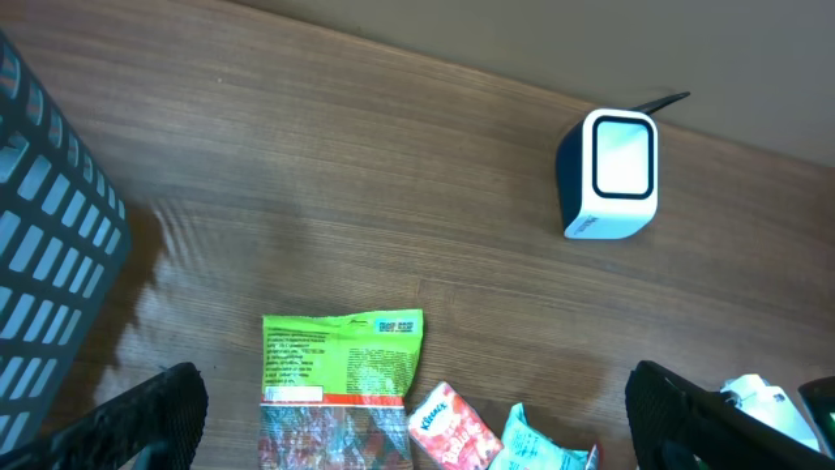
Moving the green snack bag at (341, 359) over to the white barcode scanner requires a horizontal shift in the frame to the right.
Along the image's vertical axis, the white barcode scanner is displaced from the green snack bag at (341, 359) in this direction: up.
